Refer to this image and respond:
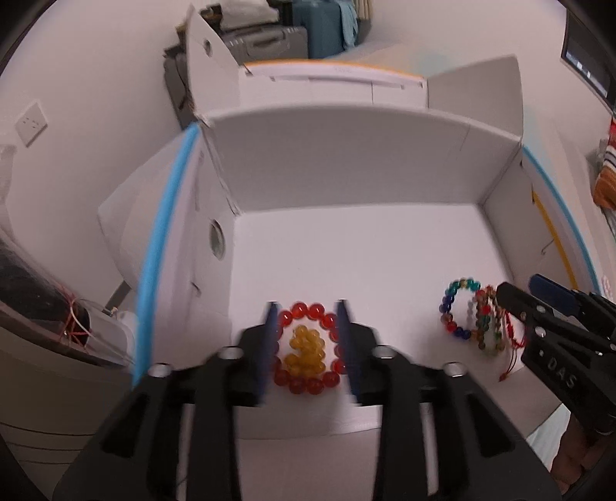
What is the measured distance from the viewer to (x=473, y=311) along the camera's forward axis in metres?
0.19

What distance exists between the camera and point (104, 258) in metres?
0.63

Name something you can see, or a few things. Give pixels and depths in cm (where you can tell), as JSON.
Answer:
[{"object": "bunched yellow bead bracelet", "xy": [305, 351]}, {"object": "white box floor", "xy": [366, 246], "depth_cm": 23.0}, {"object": "red bead bracelet", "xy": [323, 317]}]

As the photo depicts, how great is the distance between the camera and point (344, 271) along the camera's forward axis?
218mm

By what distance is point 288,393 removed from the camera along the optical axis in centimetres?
16.6

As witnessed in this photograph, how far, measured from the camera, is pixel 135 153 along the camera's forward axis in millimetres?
577

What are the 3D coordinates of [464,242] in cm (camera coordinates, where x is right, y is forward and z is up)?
(18.4, 23.2, 1.2)

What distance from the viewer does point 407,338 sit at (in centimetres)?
18.4

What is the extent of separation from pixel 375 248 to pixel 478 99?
10.92 inches

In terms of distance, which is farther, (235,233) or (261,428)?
(235,233)

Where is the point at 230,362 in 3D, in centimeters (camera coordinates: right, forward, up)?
(-2.6, 7.2, -3.7)

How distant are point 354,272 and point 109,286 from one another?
0.95m

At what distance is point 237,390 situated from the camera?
0.06 m

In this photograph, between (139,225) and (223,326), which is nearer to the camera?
(223,326)

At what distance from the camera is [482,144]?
0.18 metres

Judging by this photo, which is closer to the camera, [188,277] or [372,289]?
[188,277]

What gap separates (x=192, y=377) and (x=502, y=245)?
33.9 centimetres

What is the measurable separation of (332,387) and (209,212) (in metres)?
0.17
